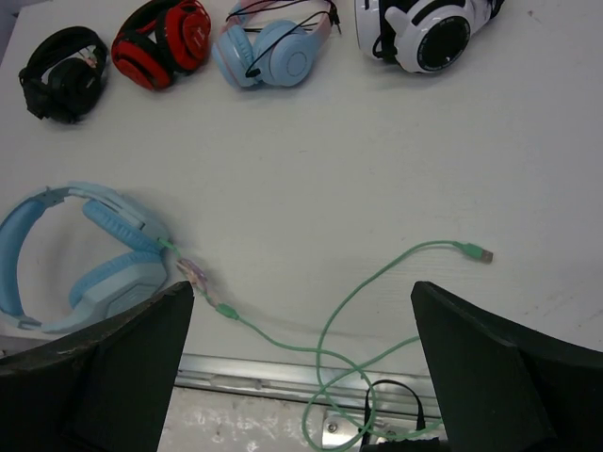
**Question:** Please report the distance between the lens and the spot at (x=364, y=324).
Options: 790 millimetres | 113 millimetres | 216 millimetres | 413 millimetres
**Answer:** 413 millimetres

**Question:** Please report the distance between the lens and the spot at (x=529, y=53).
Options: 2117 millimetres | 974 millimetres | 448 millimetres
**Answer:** 448 millimetres

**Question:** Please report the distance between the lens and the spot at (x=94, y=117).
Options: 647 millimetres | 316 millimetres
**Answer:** 647 millimetres

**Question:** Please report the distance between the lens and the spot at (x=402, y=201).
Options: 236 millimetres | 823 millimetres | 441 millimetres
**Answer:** 441 millimetres

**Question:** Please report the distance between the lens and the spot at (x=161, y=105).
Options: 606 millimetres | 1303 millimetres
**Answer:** 606 millimetres

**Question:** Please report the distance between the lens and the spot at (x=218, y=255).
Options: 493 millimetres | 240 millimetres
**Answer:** 493 millimetres

